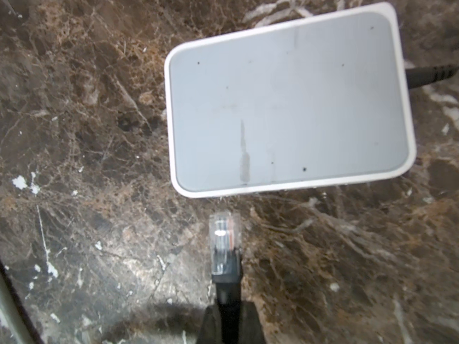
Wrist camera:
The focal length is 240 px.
Prompt: If the photo is trimmed a little at a time from the top, which of the switch or the plug gets cut off first?
Response: The switch

Prompt: If you swept your eyes up from the bottom edge of the picture, which of the switch or the plug would you come to first?
Response: The plug

